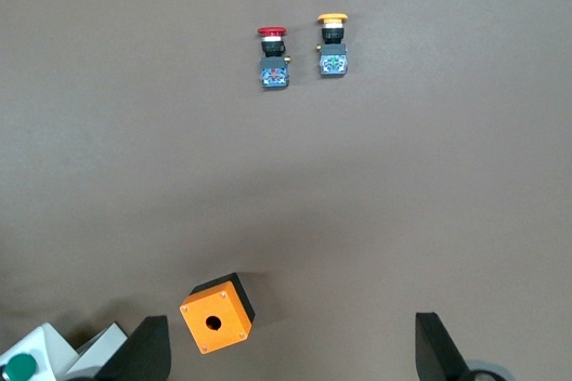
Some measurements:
Measured at the fingertips, my distance to the orange box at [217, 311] is 448 mm.
